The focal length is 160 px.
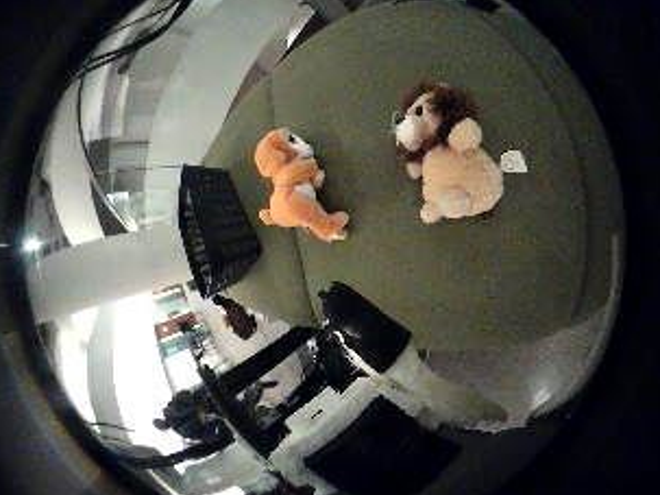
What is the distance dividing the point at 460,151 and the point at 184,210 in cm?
79.3

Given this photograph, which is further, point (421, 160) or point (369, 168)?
point (369, 168)

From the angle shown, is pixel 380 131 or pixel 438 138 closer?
pixel 438 138

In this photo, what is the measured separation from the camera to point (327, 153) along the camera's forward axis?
259 millimetres

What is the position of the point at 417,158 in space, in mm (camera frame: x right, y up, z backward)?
(96, 97, -151)

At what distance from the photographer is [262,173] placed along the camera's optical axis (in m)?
0.228

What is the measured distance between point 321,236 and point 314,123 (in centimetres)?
21.8

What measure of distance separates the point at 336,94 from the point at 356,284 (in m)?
0.347

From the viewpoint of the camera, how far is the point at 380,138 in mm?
208

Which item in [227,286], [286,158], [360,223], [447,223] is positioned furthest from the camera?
[227,286]

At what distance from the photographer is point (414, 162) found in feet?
0.523

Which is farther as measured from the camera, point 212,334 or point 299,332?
point 212,334

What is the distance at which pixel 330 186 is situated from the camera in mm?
271

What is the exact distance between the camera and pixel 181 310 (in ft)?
15.154

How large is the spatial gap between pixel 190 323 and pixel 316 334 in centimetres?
646.5

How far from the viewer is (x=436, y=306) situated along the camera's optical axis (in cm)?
21.8

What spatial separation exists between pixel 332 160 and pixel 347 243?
14.6 centimetres

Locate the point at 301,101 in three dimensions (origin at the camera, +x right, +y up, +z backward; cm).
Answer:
(-5.7, 30.2, -26.0)

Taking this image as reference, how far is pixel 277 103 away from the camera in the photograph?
0.294 metres

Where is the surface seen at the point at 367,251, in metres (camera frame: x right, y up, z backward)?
(0.060, -0.007, -0.263)

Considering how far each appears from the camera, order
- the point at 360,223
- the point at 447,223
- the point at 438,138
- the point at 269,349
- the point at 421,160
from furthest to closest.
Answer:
the point at 269,349, the point at 360,223, the point at 447,223, the point at 421,160, the point at 438,138

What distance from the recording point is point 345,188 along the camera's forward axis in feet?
0.848

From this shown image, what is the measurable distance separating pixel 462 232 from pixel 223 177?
58.6 centimetres
